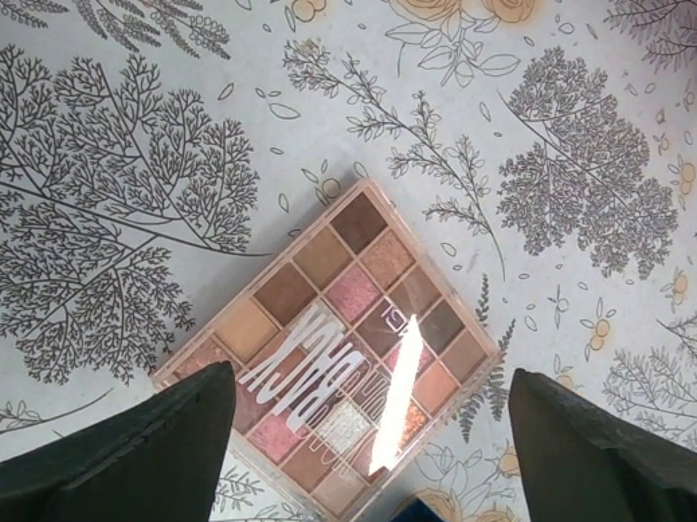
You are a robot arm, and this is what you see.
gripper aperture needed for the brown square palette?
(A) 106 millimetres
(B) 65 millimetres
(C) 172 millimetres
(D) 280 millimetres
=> A
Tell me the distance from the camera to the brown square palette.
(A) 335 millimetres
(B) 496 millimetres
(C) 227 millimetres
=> C
